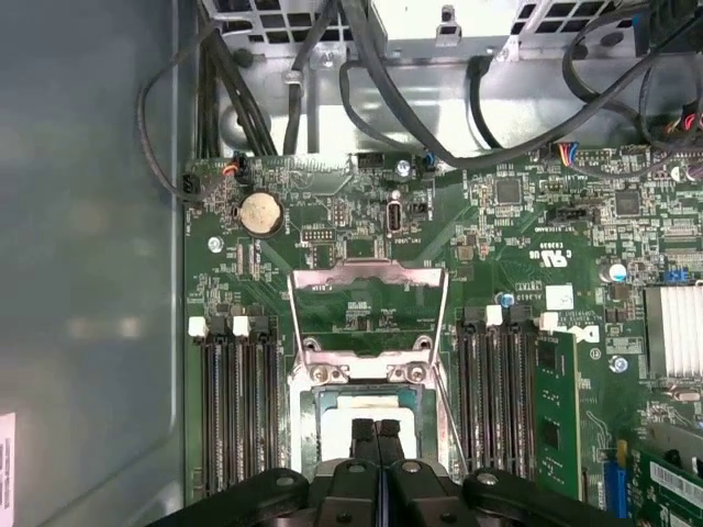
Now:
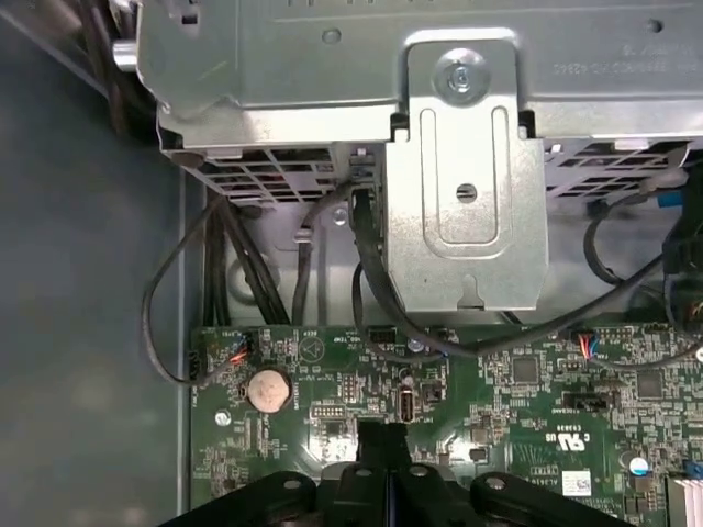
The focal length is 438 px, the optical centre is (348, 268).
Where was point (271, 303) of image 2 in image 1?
[263, 144]
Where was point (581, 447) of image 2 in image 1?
[563, 263]
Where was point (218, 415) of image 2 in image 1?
[211, 241]
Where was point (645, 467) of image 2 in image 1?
[624, 274]
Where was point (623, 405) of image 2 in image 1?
[602, 223]
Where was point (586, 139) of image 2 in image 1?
out of view
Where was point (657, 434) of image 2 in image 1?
[635, 249]
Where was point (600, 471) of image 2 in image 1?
[581, 285]
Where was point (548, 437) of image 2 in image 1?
[532, 254]
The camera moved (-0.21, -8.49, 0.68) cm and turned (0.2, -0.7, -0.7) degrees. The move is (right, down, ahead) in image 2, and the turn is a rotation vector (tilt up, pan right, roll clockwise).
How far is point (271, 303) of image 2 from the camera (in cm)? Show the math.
Same point in image 1: (263, 144)
Lens distortion: small
Corrected for the turn = (263, 144) rotated by (-0.2, 0.7, 0.7) degrees = (270, 145)
Parallax in y = 145 - 303 = -158 px
Pixels from centre = 145 - 268 = -123 px
Depth = (focal length * move down - pixels from centre * move ahead) / parallax = (438 * (-8.49) - (-123) * 0.68) / (-158) = (-3718.62 - (-83.64)) / (-158) = -3634.98 / (-158) = 23.0 cm
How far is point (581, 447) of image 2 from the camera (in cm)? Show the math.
Same point in image 1: (563, 263)
Lens distortion: small
Corrected for the turn = (563, 263) rotated by (-0.2, 0.7, 0.7) degrees = (570, 267)
Parallax in y = 267 - 447 = -180 px
Pixels from centre = 267 - 268 = -1 px
Depth = (focal length * move down - pixels from centre * move ahead) / parallax = (438 * (-8.49) - (-1) * 0.68) / (-180) = (-3718.62 - (-0.68)) / (-180) = -3717.94 / (-180) = 20.7 cm
